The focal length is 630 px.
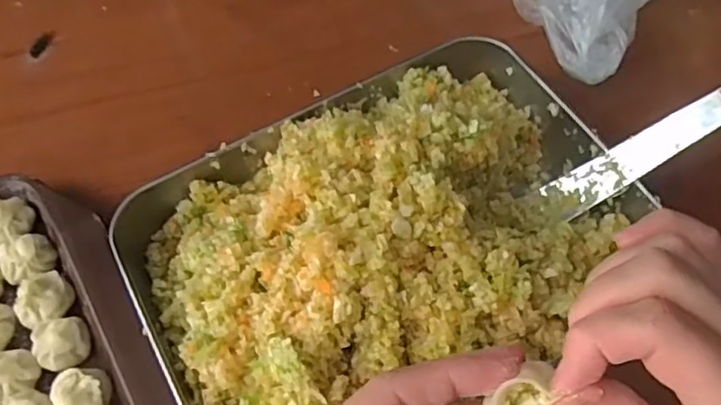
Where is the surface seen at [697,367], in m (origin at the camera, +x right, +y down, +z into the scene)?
(0.106, 0.052, 0.192)

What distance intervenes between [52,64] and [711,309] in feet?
1.526

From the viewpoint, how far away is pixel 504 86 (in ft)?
1.320

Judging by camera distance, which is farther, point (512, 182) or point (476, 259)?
point (512, 182)

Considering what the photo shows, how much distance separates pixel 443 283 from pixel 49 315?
0.706 ft

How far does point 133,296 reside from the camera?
1.044 ft

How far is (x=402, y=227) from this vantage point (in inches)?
11.71

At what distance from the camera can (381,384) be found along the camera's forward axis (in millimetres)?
210

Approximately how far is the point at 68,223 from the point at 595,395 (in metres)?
0.294

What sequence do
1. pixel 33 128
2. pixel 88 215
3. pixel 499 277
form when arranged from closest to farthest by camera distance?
pixel 499 277
pixel 88 215
pixel 33 128

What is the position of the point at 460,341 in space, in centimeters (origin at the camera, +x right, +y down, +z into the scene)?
(4.7, 6.4, 28.6)

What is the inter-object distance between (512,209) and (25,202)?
291 millimetres

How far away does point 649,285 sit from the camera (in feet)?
0.676

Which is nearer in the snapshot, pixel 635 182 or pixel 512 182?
pixel 635 182

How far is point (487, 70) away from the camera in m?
0.402

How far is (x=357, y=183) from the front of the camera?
1.026 ft

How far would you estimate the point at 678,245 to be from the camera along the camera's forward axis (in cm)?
22.1

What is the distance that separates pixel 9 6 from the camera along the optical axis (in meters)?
0.524

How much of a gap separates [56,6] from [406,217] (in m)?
0.373

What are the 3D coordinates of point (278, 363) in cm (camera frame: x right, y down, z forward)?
(-3.6, 7.2, 27.5)

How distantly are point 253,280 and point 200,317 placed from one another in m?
0.032

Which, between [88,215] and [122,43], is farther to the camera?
[122,43]

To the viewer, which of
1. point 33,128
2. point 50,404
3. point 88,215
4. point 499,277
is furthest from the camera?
point 33,128
